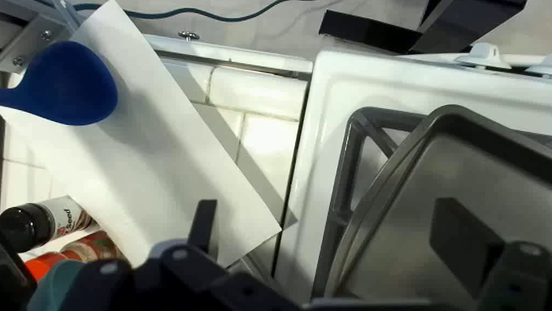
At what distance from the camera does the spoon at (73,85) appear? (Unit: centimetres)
Approx. 37.8 centimeters

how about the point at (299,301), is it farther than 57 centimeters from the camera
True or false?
False

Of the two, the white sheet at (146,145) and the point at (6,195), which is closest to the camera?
The white sheet at (146,145)

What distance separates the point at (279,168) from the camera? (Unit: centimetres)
Approx. 43.2 centimeters

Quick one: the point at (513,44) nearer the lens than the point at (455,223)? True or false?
False

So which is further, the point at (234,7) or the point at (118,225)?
The point at (234,7)

